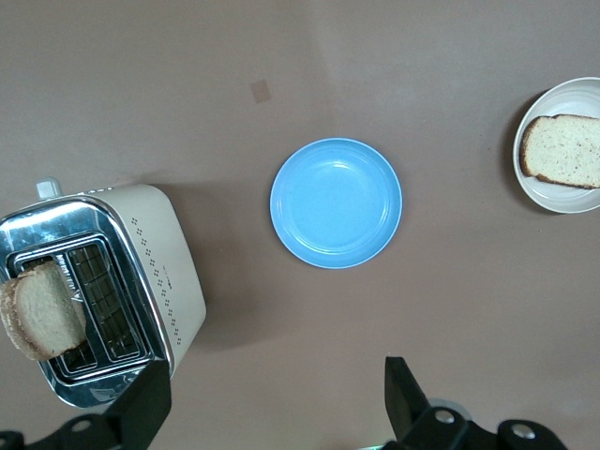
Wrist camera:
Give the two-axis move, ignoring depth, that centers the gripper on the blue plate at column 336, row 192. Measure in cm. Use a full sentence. You point straight at the blue plate after moving 6.1 centimeters to the right and 8.3 centimeters up.
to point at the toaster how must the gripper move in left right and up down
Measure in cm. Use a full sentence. Getting the TCP in line with the toaster takes 19.2 centimeters to the left and 2.9 centimeters up.
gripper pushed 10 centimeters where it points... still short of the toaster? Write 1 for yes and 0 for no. 1
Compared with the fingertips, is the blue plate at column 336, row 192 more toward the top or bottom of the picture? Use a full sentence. The blue plate at column 336, row 192 is closer to the top edge than the fingertips.
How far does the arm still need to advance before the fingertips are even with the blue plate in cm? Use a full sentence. Ignoring sideways offset, the blue plate is ahead of the fingertips along the tool axis by 40.3 centimeters.
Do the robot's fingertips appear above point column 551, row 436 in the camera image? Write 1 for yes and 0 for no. 1.
